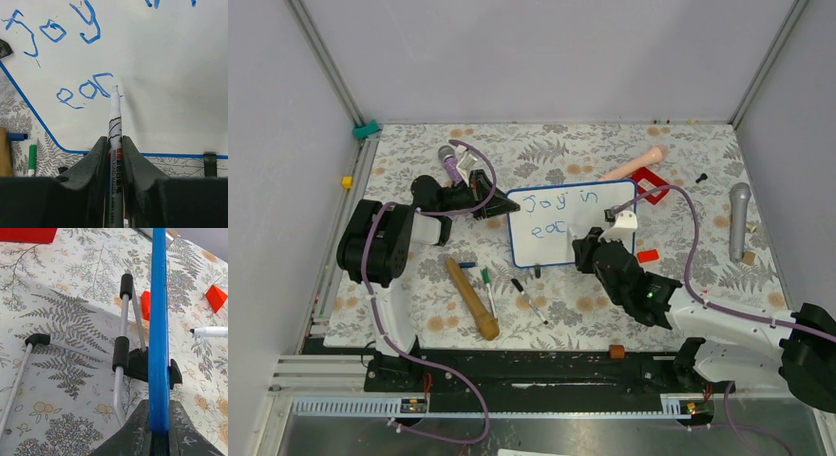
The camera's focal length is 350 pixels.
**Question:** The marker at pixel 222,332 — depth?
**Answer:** about 256 mm

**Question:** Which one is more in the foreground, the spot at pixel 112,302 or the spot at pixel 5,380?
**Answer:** the spot at pixel 5,380

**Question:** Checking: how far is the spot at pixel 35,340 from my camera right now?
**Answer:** about 362 mm

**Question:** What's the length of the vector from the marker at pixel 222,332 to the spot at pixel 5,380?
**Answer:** about 193 mm

